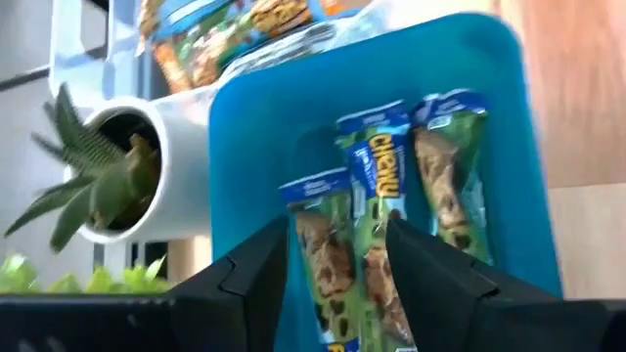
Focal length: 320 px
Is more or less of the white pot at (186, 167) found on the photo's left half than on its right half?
more
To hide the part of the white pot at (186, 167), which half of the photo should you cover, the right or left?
left
